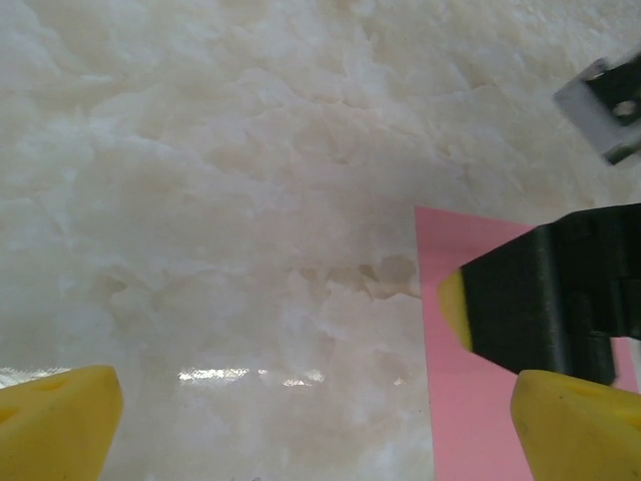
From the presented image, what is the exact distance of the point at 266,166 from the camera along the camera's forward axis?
223 millimetres

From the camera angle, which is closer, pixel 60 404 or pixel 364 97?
pixel 60 404

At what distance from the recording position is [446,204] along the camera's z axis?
26.7 cm

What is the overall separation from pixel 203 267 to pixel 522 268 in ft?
0.457

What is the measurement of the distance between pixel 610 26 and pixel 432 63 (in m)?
0.290

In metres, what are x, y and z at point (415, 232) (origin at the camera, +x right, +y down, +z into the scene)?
(0.064, -0.007, 0.250)

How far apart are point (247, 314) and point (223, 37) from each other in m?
0.166

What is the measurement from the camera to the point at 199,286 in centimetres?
19.1

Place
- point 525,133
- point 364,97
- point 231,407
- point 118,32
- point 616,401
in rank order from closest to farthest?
point 616,401 → point 231,407 → point 118,32 → point 364,97 → point 525,133

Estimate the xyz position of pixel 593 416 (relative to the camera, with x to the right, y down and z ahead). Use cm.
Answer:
(4.9, 3.0, 6.8)

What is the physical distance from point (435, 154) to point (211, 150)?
154mm

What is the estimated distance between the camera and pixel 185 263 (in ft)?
0.629

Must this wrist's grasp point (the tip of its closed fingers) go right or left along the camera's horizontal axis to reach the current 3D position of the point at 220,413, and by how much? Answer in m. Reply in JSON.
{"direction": "left", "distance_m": 0.043}

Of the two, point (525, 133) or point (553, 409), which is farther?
point (525, 133)

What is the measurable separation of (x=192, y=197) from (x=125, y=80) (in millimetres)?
72

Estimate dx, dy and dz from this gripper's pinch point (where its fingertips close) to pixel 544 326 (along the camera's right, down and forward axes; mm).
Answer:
(76, -7, 36)

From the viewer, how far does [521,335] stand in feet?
0.447

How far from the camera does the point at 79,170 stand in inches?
7.28

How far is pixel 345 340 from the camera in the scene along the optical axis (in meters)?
0.212

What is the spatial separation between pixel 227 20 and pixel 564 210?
0.287m

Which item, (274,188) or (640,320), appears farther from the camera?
(274,188)

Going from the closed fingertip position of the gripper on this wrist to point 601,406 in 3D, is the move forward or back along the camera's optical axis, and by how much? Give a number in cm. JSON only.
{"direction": "back", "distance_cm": 2.3}

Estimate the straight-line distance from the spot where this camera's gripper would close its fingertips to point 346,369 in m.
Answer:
0.119

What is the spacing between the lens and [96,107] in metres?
0.196

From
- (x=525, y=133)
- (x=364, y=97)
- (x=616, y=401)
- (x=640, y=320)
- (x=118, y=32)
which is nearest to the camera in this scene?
(x=616, y=401)

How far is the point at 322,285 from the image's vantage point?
0.708 feet

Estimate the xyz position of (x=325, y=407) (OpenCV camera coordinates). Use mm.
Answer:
(6, 82, 198)
